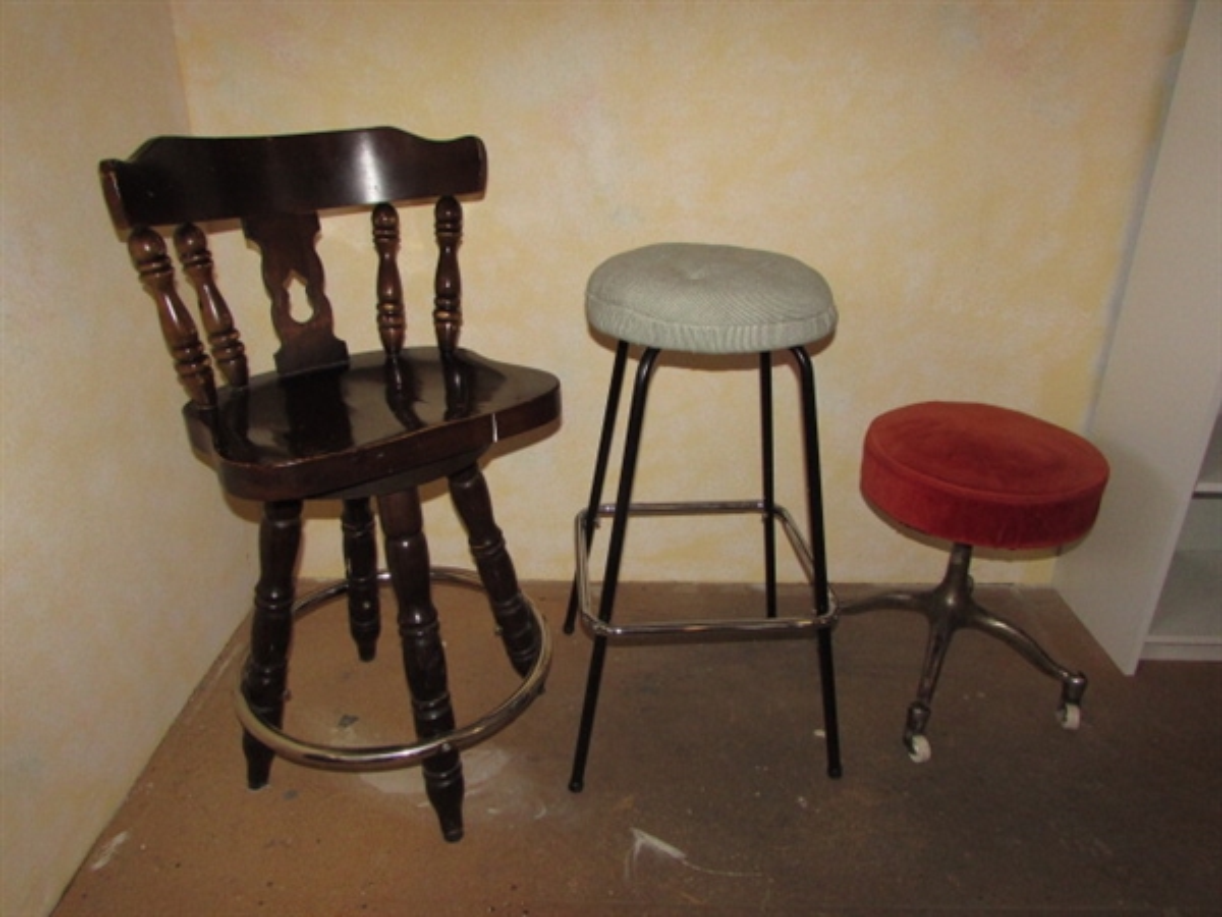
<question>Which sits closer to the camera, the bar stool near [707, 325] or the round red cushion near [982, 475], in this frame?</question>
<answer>The nearer one is the bar stool.</answer>
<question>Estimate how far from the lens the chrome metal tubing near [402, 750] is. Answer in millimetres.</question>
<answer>Roughly 1383 millimetres from the viewpoint.</answer>
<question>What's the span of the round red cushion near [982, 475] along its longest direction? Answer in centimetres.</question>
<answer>around 38 centimetres</answer>
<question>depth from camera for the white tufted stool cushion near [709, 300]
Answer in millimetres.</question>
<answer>Depth: 1338 millimetres.</answer>
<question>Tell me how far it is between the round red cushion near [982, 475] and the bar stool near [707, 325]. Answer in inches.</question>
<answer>My estimate is 21 inches.</answer>
